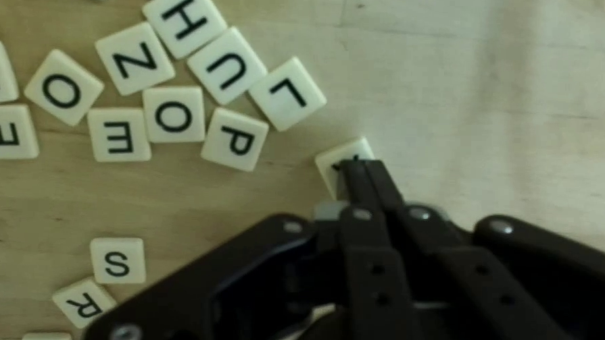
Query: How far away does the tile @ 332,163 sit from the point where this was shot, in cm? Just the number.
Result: 17.2
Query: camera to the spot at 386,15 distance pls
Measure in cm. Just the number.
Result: 15.2
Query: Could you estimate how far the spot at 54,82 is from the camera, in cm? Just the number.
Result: 14.8
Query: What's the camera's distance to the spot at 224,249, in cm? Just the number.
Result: 11.1
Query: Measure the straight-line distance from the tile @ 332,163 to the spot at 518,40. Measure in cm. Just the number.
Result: 7.0
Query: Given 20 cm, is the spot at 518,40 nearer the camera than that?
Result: yes
